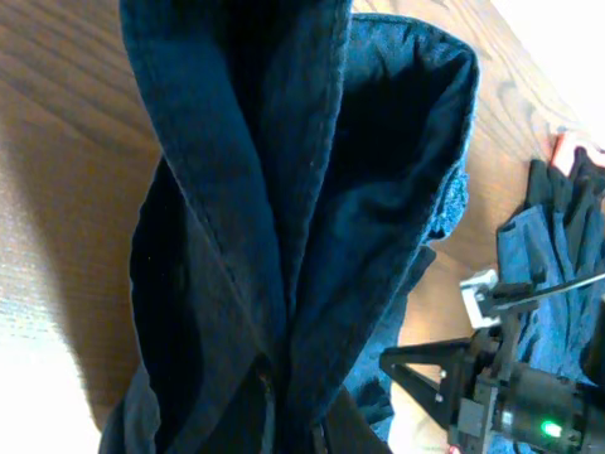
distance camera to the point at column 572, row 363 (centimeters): 72
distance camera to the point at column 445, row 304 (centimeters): 53
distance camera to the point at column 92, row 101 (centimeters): 25
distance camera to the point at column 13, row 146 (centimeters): 22
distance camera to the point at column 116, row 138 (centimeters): 26
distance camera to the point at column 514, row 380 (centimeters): 31
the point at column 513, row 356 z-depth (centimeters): 32
